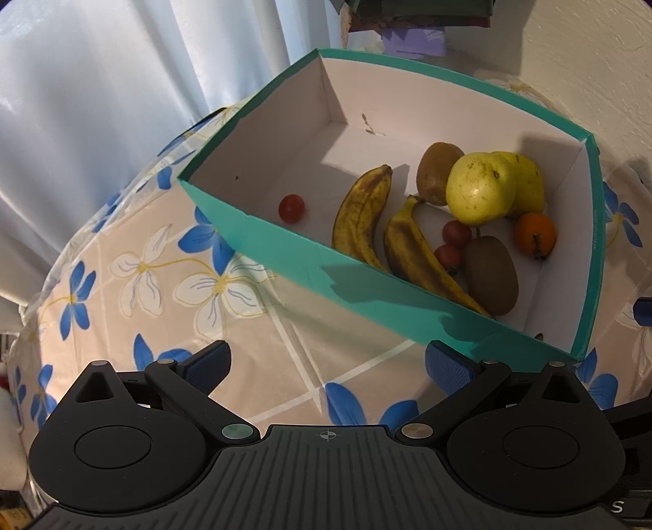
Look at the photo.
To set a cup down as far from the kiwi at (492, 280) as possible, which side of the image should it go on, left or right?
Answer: left
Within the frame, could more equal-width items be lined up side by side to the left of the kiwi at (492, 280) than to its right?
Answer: yes
